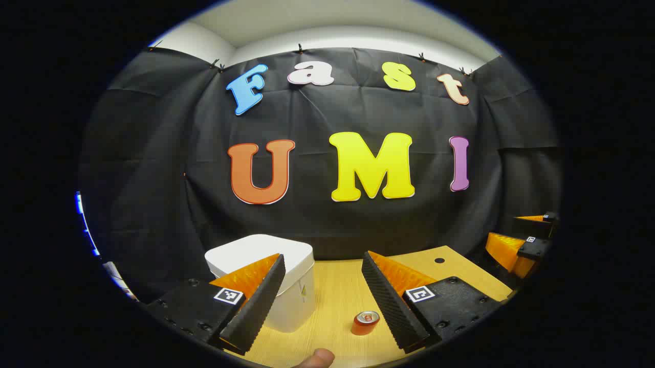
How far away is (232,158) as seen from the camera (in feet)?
2.016

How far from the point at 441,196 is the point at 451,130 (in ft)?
1.245

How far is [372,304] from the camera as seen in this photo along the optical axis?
38.2 cm

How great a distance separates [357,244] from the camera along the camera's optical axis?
0.650 metres

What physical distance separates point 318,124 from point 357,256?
67.3 cm

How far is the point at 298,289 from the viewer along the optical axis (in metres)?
0.270

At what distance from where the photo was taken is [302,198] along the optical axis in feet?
2.030

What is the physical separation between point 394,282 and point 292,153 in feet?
2.004

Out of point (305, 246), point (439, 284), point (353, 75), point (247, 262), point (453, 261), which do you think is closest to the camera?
point (439, 284)

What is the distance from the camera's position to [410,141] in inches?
24.04

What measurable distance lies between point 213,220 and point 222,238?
112 mm

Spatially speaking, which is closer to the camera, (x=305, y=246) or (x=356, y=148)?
(x=305, y=246)

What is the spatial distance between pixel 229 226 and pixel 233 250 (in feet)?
1.371

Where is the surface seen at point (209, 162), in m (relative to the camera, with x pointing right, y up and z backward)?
(-0.538, 0.133, -0.603)

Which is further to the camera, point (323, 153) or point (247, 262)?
point (323, 153)

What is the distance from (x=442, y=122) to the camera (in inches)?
23.25

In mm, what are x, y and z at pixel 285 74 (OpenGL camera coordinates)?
(-207, 659, -626)

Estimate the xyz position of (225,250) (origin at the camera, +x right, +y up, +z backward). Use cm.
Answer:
(-21.5, -15.0, -27.8)

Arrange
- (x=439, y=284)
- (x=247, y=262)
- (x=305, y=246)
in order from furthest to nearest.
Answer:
(x=305, y=246) > (x=247, y=262) > (x=439, y=284)

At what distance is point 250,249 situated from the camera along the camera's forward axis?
0.309 metres

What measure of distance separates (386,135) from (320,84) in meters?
0.415

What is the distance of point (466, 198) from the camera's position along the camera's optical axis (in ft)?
1.989

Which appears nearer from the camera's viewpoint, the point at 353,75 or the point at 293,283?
the point at 293,283
